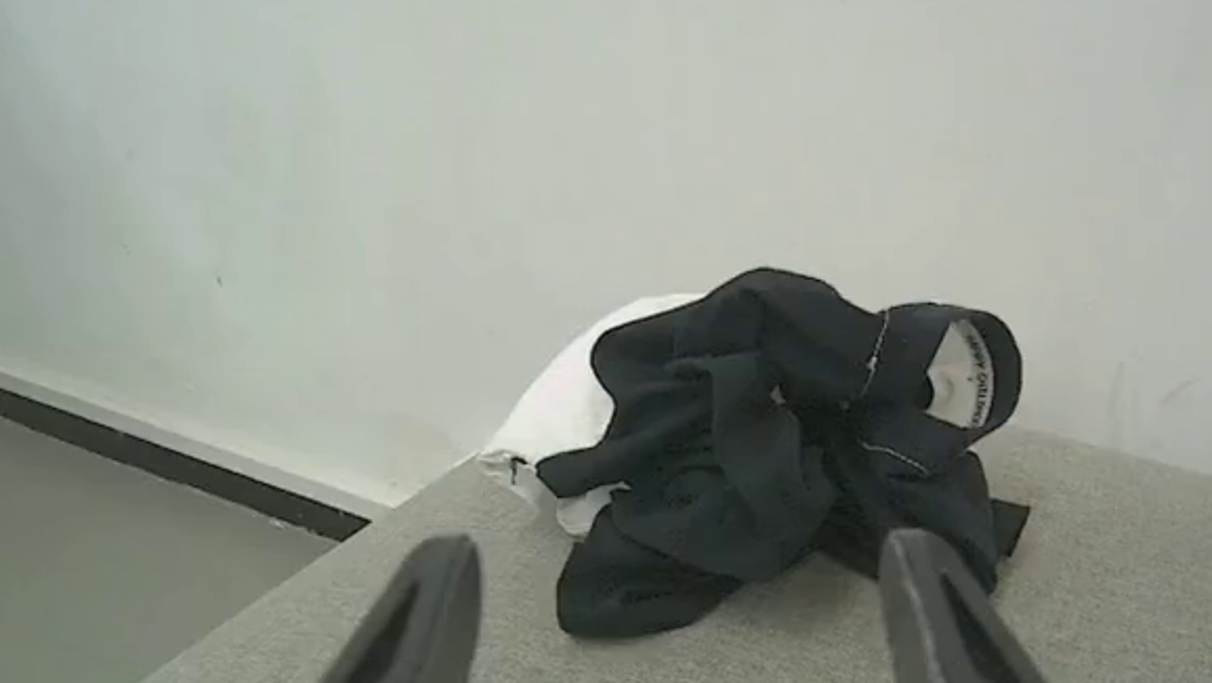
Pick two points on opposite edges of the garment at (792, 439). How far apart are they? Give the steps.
Actual span ≈ 19.1 cm
Opposite edges: (534, 475), (1015, 409)
Apparent span = √((1015 − 534)² + (475 − 409)²) = 486 px
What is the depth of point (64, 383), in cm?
121.8
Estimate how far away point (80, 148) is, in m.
1.032
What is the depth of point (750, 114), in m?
0.723
